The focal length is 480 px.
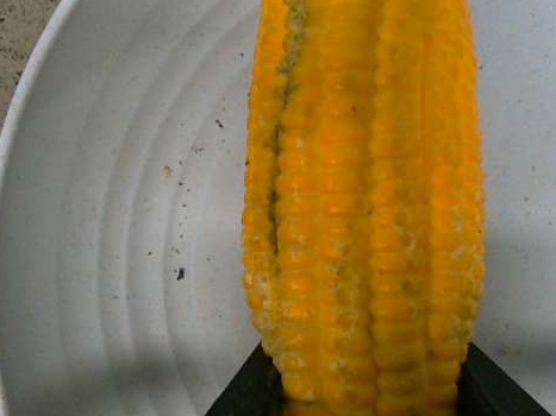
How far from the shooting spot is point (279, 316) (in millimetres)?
79

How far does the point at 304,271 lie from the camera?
3.05 inches

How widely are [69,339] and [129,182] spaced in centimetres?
3.9

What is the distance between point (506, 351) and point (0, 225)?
12.3 cm

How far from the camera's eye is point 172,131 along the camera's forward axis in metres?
0.119

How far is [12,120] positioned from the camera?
9.9 centimetres

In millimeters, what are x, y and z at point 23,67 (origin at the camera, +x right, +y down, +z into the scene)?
(-69, -38, 134)

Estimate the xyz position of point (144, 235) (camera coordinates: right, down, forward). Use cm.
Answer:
(-3.3, 0.7, 12.0)

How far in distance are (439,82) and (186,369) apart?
0.091 metres

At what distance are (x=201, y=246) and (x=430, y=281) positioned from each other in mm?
65

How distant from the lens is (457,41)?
81mm

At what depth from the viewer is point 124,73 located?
110mm

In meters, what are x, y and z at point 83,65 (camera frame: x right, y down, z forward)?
(-0.041, -0.030, 0.104)

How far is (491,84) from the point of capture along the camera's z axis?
12.0cm

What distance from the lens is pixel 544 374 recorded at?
4.65 inches

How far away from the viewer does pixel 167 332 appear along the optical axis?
0.397 ft

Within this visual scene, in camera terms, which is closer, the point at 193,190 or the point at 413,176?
the point at 413,176

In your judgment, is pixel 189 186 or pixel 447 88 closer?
pixel 447 88

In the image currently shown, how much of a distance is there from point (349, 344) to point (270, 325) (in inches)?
0.57

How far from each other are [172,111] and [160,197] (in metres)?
0.021

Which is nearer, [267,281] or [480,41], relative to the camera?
[267,281]
